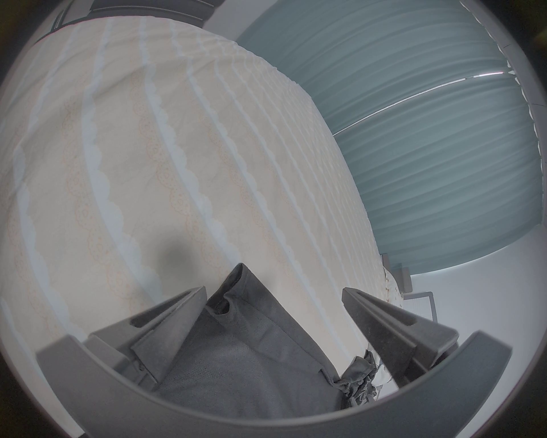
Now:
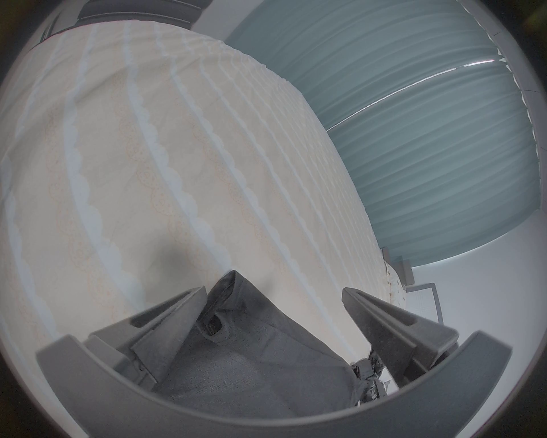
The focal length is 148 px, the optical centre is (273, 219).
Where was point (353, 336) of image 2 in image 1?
[348, 339]
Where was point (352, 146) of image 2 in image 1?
[358, 152]
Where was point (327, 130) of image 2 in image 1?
[334, 134]
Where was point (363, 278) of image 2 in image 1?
[362, 282]
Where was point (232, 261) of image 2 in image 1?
[241, 259]
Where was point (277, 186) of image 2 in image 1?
[284, 191]
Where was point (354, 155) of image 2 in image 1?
[359, 160]
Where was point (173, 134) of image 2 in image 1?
[191, 137]
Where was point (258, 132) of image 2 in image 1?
[269, 137]
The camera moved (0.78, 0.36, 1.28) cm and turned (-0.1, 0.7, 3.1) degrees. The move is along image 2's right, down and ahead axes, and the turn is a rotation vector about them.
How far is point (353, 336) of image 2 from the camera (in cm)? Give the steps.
In image 1: (348, 339)
Lens distortion: too large to triangulate
Estimated depth ≈ 29.5 cm
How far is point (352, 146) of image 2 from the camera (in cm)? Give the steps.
In image 1: (358, 152)
Lens distortion: too large to triangulate
Estimated depth ≈ 110.3 cm
